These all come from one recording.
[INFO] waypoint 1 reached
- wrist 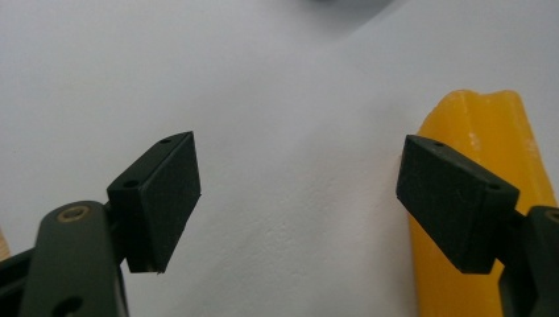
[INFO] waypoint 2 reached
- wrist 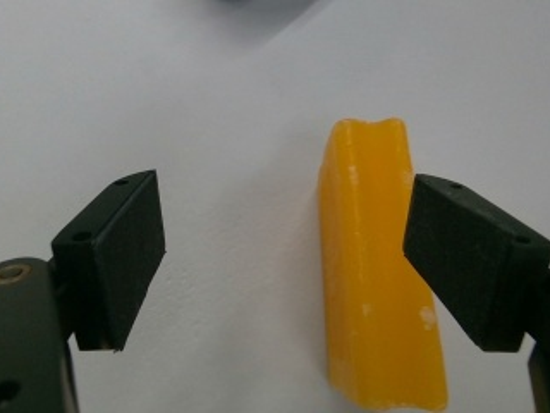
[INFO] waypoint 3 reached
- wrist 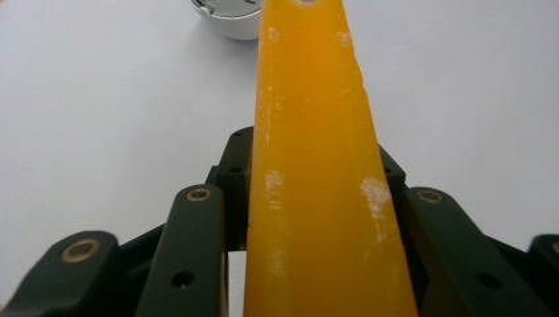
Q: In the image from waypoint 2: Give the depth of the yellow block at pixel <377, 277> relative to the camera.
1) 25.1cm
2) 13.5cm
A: 2
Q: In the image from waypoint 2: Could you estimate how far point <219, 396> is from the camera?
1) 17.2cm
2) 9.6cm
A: 1
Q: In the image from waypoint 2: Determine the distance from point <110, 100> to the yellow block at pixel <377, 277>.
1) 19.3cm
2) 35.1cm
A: 1
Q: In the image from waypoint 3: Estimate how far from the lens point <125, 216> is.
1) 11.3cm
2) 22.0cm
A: 2
